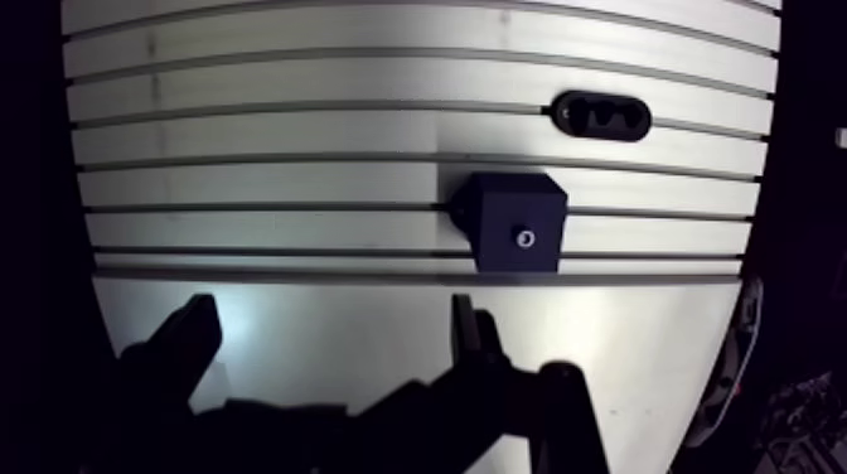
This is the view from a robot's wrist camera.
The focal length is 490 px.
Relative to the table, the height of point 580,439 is 379 millimeters.
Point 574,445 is 381 millimeters above the table.
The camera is 451 millimeters above the table.
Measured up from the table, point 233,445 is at 385 millimeters.
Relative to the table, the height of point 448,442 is 373 millimeters.
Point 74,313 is 31 millimeters above the table.
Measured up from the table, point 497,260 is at 68 millimeters.
